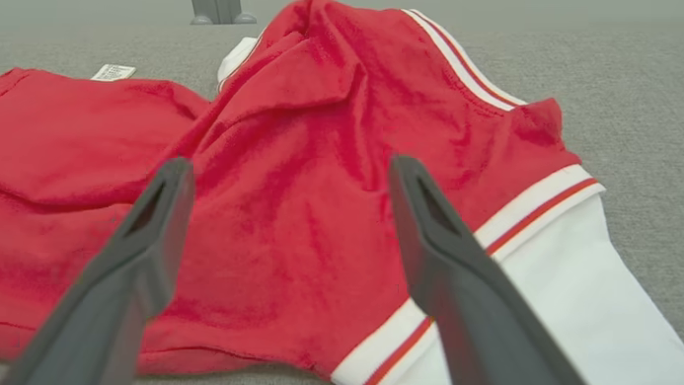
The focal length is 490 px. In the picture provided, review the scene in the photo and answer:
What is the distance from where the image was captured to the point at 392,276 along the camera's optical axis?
223 millimetres

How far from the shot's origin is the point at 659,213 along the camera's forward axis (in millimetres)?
269

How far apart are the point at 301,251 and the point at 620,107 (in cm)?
23.5

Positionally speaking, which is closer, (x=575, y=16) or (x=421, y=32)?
(x=421, y=32)

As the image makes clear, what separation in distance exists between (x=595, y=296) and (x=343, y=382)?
11.6cm

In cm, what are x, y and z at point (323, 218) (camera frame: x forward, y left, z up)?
(23.7, 0.9, -1.2)

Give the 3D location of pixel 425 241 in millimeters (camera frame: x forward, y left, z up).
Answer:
(90, -14, -8)

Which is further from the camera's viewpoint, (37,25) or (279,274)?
(37,25)

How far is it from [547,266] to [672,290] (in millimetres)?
57

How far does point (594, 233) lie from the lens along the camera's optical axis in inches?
9.65

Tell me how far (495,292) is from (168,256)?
0.178ft

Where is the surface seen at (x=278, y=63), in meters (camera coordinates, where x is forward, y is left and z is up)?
(0.262, 0.034, 0.070)

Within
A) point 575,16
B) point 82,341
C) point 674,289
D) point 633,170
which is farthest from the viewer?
point 575,16

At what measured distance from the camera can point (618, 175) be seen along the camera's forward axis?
11.28 inches

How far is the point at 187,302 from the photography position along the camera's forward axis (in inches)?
7.89

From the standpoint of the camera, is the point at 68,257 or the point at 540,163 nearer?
the point at 68,257

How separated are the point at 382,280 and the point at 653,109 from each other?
230 millimetres

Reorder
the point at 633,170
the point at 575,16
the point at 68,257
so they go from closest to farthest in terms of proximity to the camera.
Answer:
the point at 68,257
the point at 633,170
the point at 575,16

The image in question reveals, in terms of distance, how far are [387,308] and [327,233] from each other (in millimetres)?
42

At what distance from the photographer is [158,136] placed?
0.278 meters

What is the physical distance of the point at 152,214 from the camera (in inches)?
3.50

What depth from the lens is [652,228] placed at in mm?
263

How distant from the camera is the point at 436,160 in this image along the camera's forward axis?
0.880ft
